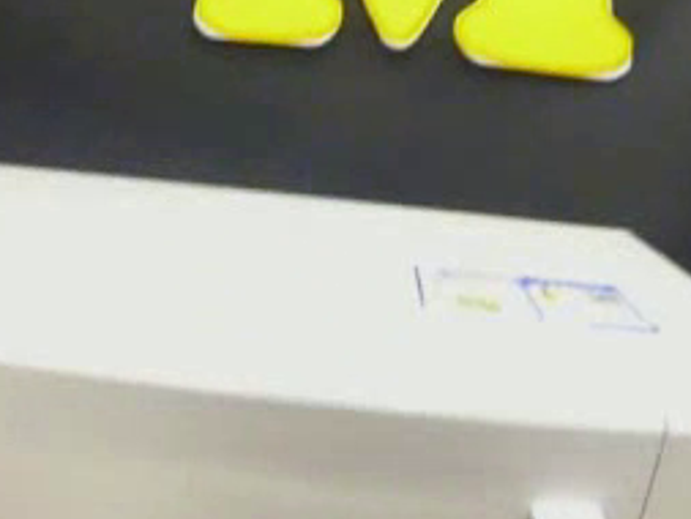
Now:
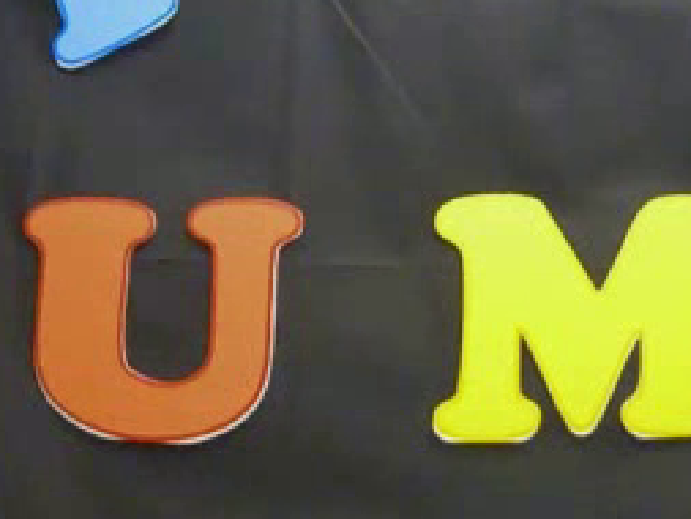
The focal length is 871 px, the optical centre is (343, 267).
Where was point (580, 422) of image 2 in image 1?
[396, 29]
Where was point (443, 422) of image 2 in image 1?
[209, 10]
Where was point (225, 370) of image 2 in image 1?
out of view
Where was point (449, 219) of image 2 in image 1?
out of view
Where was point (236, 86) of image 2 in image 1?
out of view
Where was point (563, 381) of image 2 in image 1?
out of view
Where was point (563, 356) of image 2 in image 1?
out of view
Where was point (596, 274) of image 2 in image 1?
out of view
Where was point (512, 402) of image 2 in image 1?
out of view
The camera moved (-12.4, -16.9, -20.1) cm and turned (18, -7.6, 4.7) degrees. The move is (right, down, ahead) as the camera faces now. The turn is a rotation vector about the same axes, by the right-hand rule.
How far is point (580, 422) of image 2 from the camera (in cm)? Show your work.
Same point in image 1: (396, 29)
Lens distortion: too large to triangulate
Depth by eye ≈ 82.9 cm
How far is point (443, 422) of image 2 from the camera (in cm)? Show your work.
Same point in image 1: (209, 10)
Lens distortion: too large to triangulate
Depth by eye ≈ 84.0 cm
